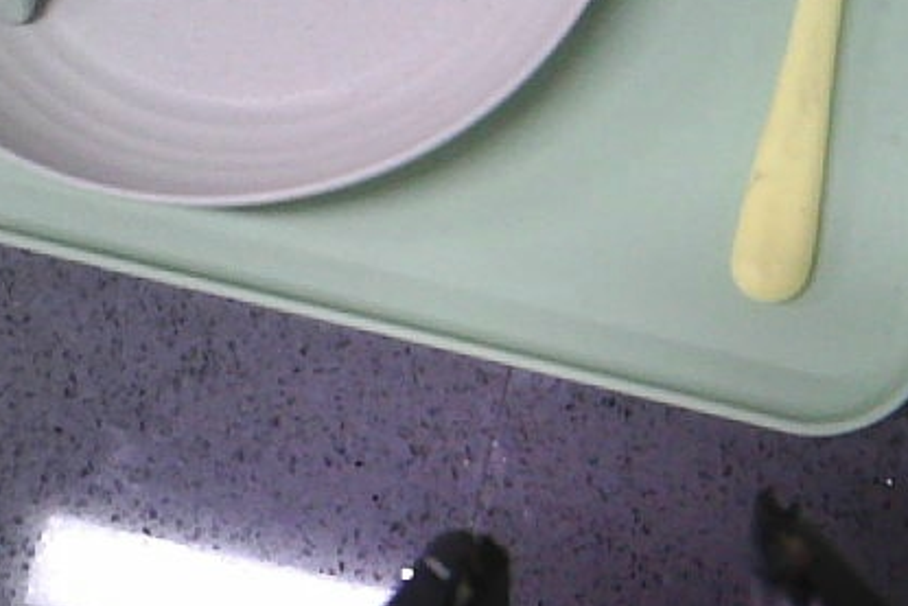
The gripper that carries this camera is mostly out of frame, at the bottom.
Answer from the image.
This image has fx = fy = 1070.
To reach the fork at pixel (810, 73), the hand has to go right.
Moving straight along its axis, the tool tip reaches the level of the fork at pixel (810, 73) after two hundred sixteen millimetres.
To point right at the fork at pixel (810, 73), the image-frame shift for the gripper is up.
